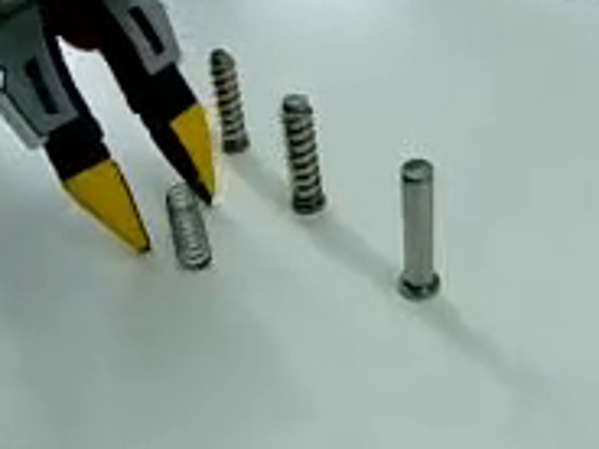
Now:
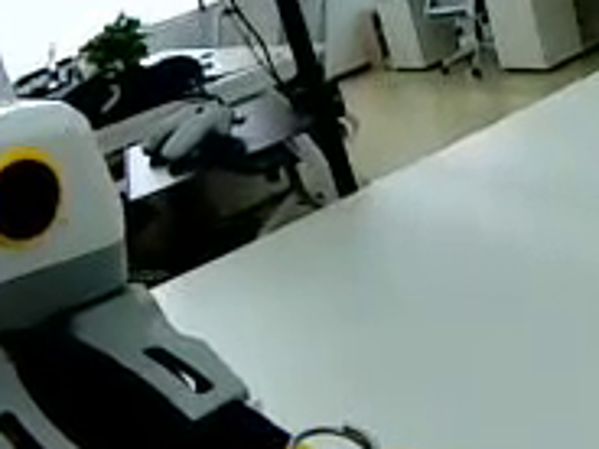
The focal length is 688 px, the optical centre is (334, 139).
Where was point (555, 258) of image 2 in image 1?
out of view
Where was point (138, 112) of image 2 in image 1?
out of view
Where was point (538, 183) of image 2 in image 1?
out of view
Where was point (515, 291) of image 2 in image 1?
out of view
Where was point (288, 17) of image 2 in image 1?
out of view
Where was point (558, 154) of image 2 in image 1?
out of view
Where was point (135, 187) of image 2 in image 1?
out of view
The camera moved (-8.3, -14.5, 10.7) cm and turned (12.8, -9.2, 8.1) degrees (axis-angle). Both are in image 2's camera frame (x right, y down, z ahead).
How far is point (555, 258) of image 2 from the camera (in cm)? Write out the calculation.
In image 1: out of view, so can't triangulate
Depth by eye ≈ 60.7 cm
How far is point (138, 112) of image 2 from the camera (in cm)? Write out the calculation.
In image 1: out of view, so can't triangulate
Depth by eye ≈ 221.3 cm
